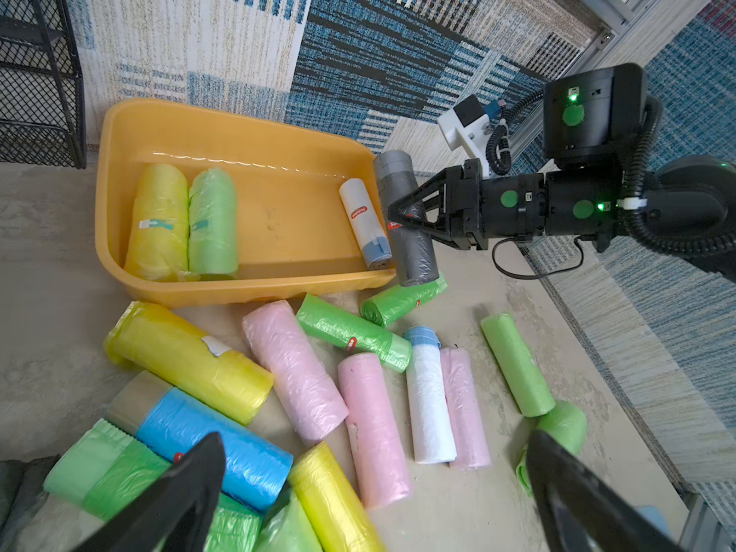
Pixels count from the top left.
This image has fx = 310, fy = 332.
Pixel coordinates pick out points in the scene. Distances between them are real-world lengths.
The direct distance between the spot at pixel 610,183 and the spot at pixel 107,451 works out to 43 centimeters.
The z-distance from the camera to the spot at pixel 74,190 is 35 centimeters.
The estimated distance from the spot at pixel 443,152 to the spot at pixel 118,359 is 64 centimeters.
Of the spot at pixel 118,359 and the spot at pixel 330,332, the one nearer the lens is the spot at pixel 118,359.
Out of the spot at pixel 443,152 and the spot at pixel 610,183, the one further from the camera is the spot at pixel 443,152.
